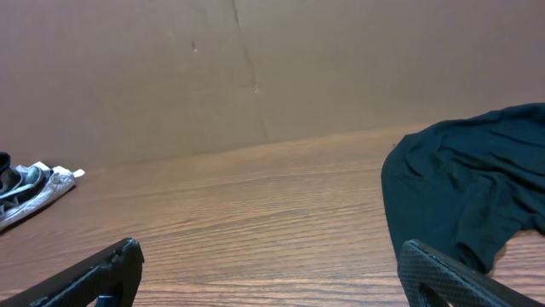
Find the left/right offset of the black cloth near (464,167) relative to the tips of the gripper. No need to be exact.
Close to 28 cm to the right.
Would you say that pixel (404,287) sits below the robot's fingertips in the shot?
Yes.
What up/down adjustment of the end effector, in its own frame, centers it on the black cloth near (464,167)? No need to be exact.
It's 11 cm down.
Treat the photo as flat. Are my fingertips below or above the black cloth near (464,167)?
In the photo, the fingertips are below the black cloth near (464,167).
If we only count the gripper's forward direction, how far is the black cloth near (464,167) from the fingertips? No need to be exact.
Still 28 cm.
